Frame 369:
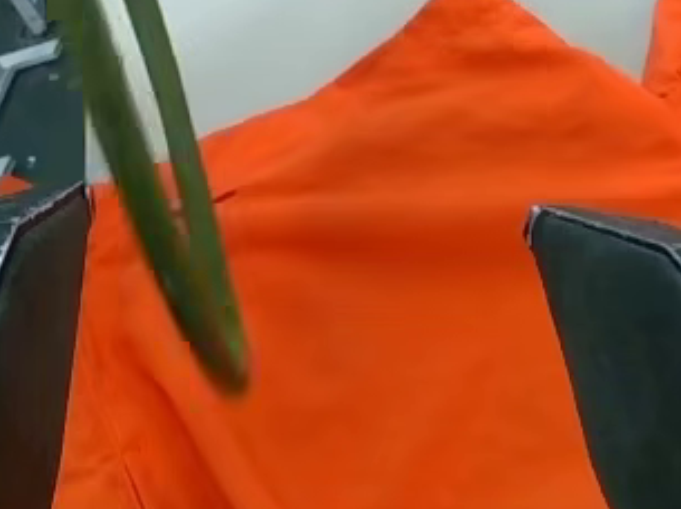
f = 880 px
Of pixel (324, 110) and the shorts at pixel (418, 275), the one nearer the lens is the shorts at pixel (418, 275).
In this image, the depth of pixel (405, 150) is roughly 13.6 in.
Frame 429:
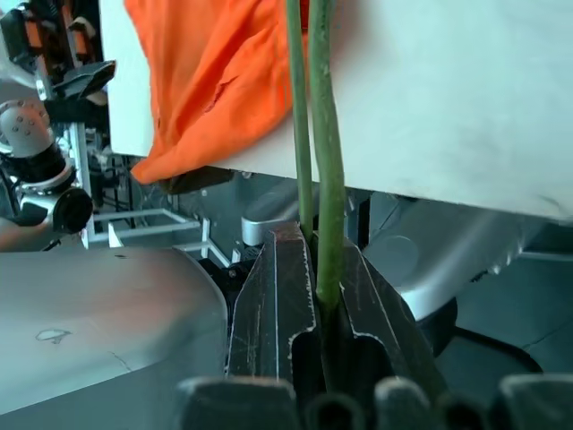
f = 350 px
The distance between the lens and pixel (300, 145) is 3.5 in.
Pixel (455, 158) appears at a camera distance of 6.1 in.
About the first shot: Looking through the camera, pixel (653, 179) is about 11.5 in away.
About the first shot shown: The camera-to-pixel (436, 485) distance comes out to 9.9 in.
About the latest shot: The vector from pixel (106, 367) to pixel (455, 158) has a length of 9.1 in.
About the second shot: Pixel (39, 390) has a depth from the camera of 7.8 in.
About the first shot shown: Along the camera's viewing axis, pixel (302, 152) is 14.3 in out.
